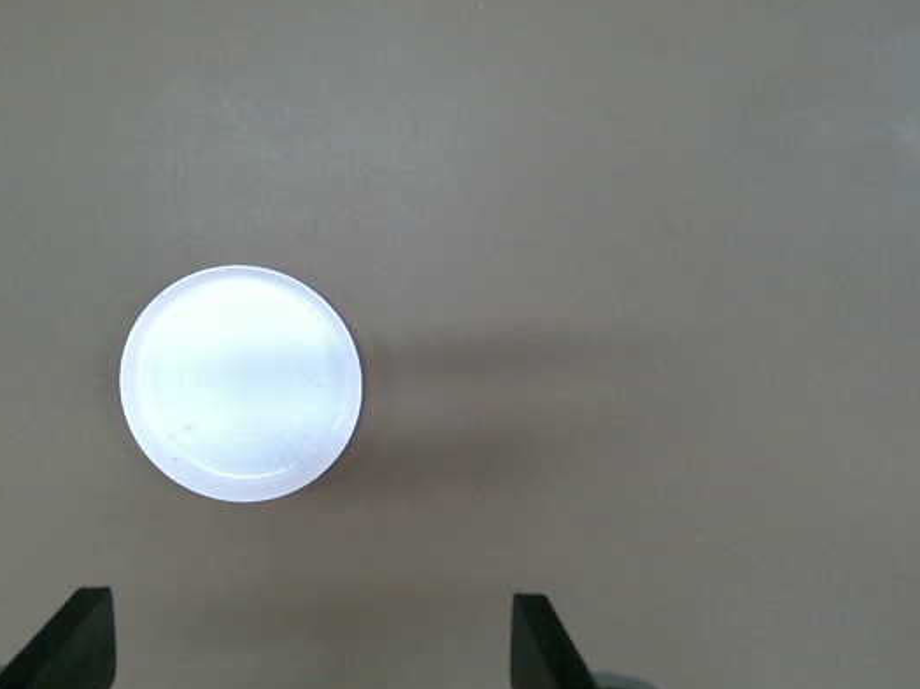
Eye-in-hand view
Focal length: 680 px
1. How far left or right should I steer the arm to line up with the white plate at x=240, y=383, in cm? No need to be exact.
left 8
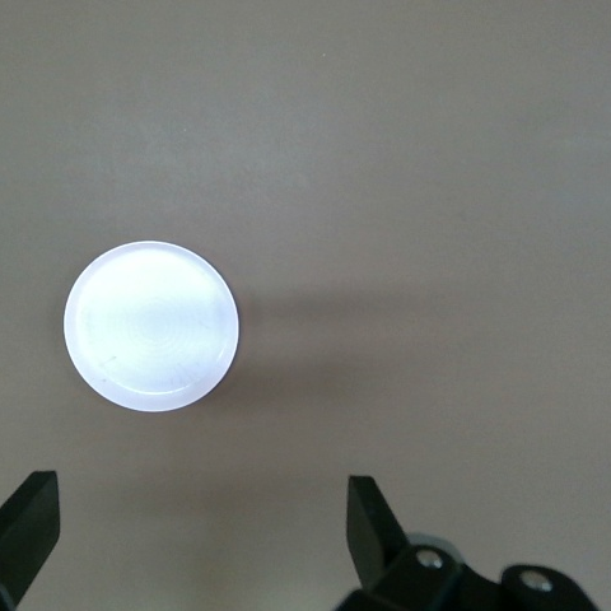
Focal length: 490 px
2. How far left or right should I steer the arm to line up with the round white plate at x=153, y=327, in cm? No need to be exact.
left 8
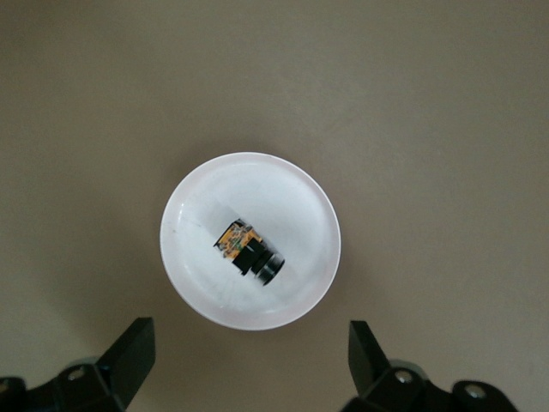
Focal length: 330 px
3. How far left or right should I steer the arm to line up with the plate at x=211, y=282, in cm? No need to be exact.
left 6
